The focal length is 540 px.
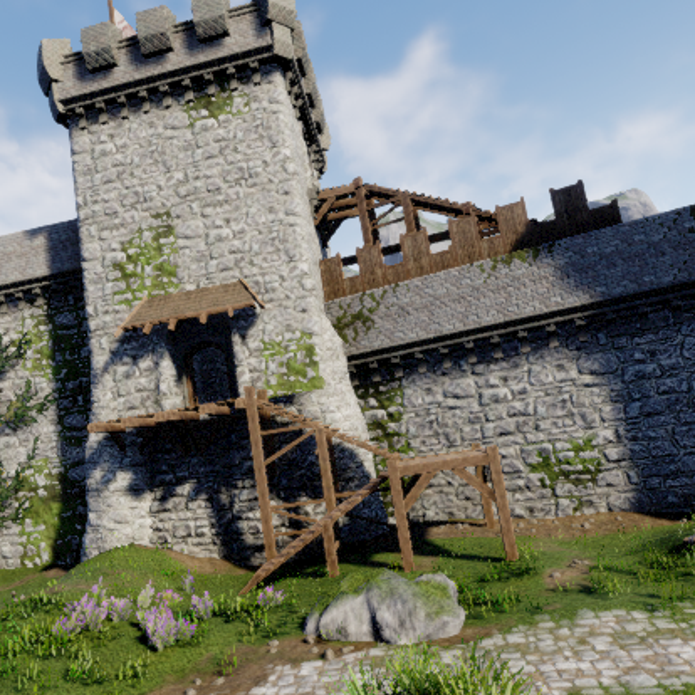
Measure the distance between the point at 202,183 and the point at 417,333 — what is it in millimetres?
10940

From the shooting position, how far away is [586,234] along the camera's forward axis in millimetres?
20180

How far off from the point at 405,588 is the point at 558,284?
13.0 metres

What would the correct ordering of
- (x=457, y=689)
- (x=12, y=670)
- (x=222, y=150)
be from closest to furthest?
1. (x=457, y=689)
2. (x=12, y=670)
3. (x=222, y=150)

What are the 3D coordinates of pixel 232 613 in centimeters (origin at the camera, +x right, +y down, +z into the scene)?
(-315, 725, 1409)

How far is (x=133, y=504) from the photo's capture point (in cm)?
2062

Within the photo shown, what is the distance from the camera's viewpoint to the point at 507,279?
21007 mm

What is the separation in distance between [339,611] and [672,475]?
13193 millimetres

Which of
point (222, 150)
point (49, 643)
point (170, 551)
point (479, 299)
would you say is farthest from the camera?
point (222, 150)

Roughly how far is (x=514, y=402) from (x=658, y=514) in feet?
19.6

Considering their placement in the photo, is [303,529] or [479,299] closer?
[303,529]

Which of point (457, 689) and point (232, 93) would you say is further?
point (232, 93)

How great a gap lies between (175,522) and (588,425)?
52.5ft

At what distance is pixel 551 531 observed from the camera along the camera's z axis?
1850 cm

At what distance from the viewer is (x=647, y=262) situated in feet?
63.6

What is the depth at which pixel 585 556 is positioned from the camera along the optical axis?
15622mm

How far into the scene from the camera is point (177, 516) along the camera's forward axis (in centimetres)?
2066

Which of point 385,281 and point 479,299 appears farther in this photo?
point 385,281

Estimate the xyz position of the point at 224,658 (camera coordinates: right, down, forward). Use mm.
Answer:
(-2708, 6812, 11244)

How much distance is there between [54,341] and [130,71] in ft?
42.0

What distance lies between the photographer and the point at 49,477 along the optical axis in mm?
24539

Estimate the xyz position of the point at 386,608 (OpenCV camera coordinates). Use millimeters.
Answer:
(847, 5757, 11578)

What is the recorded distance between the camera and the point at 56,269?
25624mm
